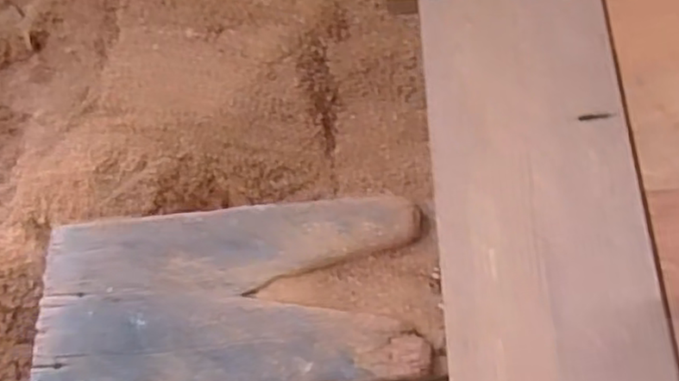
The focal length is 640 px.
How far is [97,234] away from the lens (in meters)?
0.711

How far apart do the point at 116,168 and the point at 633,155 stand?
0.751 meters

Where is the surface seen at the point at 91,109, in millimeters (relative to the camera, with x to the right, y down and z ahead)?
(-423, -147, 1211)

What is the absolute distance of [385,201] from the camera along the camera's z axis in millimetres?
679

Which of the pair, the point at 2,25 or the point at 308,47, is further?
the point at 2,25

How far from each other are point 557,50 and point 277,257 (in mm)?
363

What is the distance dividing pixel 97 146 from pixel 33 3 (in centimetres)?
48.6

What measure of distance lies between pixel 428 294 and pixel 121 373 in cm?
30.2

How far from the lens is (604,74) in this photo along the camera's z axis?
627mm

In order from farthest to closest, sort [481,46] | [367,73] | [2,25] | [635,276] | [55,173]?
[2,25] > [55,173] > [367,73] > [481,46] > [635,276]

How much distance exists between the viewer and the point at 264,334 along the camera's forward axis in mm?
650

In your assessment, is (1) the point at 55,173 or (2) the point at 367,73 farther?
(1) the point at 55,173

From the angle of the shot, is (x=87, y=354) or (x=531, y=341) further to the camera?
(x=87, y=354)

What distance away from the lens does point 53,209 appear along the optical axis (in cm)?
113.5

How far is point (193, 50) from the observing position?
99.6 cm

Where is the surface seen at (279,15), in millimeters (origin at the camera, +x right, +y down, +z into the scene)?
(-77, -249, 915)

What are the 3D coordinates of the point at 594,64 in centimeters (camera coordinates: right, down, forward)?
(27.0, -13.3, 63.2)

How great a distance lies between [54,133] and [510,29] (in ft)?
3.023

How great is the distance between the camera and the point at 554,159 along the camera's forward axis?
607mm

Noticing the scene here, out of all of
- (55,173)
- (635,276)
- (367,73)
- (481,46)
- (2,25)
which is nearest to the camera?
(635,276)

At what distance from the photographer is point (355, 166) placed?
0.887 m

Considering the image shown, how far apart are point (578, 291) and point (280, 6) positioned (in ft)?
1.901

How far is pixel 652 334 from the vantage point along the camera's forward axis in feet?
1.769
